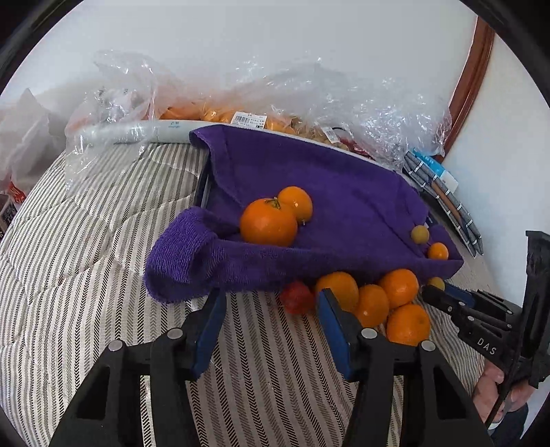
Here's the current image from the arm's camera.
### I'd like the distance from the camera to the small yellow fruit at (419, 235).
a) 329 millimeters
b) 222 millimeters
b

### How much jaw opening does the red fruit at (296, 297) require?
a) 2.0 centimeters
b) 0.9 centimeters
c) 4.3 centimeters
a

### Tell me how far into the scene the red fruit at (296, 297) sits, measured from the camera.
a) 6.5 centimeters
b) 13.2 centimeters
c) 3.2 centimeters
b

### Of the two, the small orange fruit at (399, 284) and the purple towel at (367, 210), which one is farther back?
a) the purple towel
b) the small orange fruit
a

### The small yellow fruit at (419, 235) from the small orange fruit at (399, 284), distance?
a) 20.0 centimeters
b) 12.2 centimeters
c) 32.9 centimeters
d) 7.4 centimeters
b

